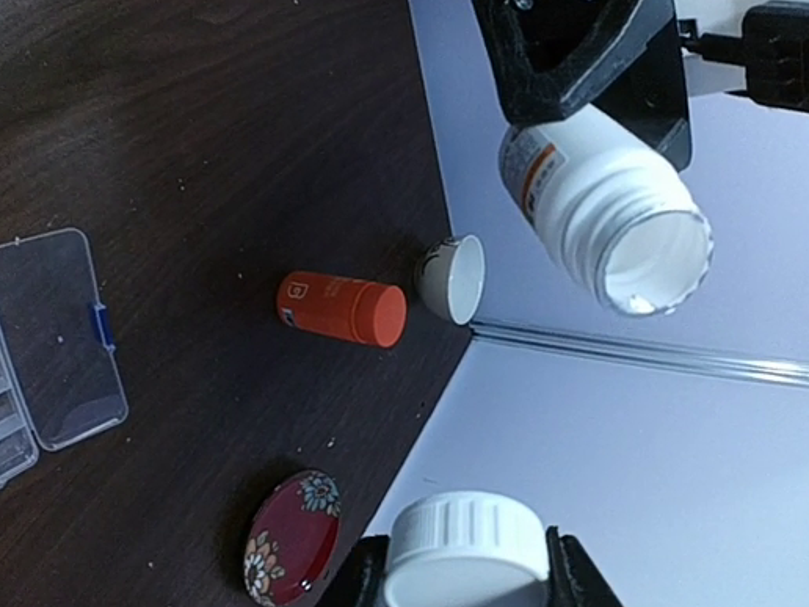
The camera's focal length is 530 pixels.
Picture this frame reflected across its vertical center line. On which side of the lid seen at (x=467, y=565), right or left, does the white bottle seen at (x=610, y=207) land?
left
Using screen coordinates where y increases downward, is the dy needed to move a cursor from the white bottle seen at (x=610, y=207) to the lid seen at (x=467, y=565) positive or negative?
positive
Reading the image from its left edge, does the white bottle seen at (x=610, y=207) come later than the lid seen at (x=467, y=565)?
yes
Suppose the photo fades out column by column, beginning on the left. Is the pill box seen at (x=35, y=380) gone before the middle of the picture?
yes
